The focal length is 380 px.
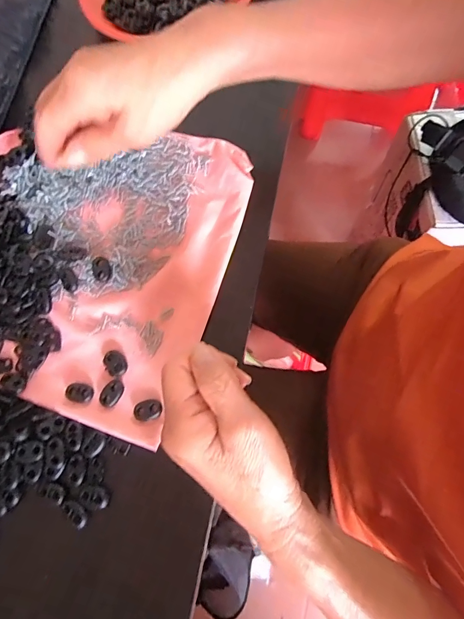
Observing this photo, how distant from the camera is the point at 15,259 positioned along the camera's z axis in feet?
1.048

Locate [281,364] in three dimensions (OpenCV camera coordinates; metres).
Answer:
(0.118, 0.125, 0.901)

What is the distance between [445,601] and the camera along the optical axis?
25.8 centimetres

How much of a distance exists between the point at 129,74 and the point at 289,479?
0.262 m

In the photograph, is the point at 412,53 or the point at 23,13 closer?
the point at 412,53

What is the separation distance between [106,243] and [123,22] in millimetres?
241

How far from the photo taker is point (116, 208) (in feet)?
1.107

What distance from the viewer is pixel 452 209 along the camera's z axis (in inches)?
23.70

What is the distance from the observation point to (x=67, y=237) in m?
0.329

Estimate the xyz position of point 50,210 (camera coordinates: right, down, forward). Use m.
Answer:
(-0.166, -0.092, 0.335)

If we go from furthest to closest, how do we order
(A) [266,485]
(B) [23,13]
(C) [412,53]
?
(B) [23,13] > (C) [412,53] > (A) [266,485]

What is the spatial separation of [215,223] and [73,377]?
17.3 cm

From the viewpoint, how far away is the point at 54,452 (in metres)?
0.287

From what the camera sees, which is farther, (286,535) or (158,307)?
(158,307)

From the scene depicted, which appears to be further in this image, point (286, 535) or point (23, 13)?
point (23, 13)

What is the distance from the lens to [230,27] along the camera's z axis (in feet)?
0.745

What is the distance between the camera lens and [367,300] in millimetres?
402

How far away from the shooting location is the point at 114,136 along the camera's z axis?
9.79 inches

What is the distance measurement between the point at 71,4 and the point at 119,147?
342 millimetres

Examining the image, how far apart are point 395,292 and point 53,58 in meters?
0.469

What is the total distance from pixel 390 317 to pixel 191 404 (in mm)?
231

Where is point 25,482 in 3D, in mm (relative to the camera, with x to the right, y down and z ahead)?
(-153, 127, 286)

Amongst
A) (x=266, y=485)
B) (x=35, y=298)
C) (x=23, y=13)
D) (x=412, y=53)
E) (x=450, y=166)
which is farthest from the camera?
(x=450, y=166)
